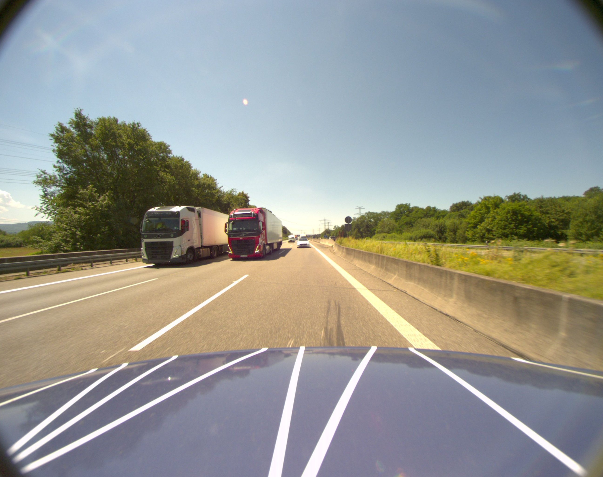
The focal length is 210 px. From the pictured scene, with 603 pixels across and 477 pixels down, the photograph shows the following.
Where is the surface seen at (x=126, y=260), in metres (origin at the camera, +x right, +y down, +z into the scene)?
(-13.41, 1.52, 16.13)

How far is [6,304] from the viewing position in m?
6.11

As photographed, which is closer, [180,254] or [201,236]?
[180,254]

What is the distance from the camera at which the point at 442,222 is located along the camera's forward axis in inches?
2570

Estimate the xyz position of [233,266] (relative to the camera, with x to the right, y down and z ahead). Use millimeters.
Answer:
(-4136, 1550, 12746)

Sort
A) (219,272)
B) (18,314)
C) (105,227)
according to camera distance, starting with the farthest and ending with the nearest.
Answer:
(105,227) → (219,272) → (18,314)

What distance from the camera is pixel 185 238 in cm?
1340

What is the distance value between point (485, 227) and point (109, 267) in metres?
58.0

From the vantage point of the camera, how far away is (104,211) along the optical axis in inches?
786

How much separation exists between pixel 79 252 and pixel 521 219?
6141cm

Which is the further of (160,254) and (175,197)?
(175,197)

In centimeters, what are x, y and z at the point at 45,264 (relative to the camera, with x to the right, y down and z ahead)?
(-1304, 118, 1072)

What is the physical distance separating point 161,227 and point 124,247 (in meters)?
11.2

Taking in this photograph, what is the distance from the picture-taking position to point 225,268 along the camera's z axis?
39.1 ft

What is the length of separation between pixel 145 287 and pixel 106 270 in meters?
8.17

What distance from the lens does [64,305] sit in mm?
5812

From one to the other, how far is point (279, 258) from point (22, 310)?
40.2 ft

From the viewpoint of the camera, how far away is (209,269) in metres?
12.0

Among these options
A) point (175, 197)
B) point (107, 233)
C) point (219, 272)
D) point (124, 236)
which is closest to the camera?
point (219, 272)

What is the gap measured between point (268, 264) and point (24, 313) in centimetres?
923

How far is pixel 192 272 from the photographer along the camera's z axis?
11095 mm

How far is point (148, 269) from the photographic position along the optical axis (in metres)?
12.8
